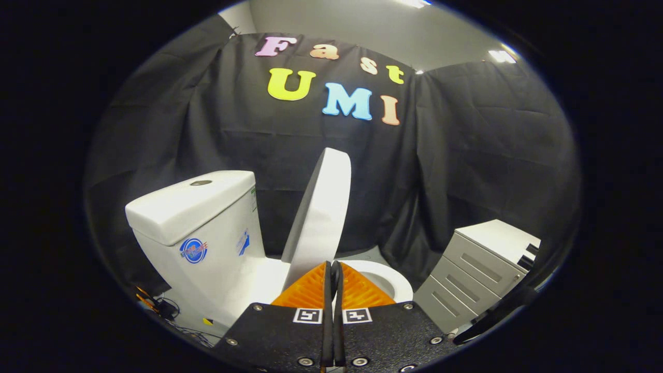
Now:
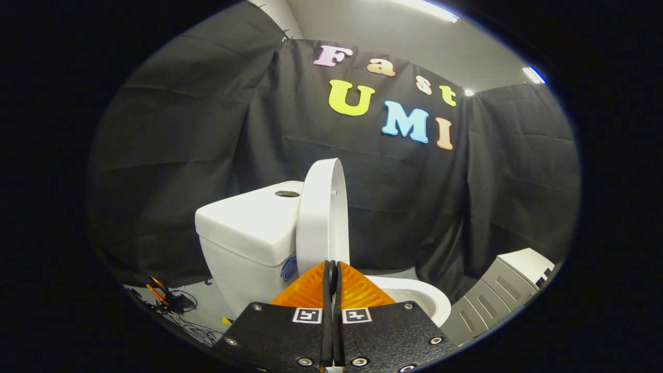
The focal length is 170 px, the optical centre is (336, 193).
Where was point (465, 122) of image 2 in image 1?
[413, 98]
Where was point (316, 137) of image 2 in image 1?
[255, 126]
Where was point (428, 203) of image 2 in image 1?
[378, 180]
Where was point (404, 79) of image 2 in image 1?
[348, 61]
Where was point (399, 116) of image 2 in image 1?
[340, 97]
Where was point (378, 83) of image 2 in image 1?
[320, 67]
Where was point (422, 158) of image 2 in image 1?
[366, 135]
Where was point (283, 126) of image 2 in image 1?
[222, 119]
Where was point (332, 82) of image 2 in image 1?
[272, 70]
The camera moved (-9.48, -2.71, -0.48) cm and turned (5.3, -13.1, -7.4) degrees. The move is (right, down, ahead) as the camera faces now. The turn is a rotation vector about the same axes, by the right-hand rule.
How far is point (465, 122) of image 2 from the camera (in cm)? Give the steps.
Match in image 1: (413, 98)
Lens distortion: too large to triangulate
Estimated depth ≈ 108.9 cm
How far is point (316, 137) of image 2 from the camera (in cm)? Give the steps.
Match in image 1: (255, 126)
Lens distortion: too large to triangulate
Estimated depth ≈ 97.5 cm
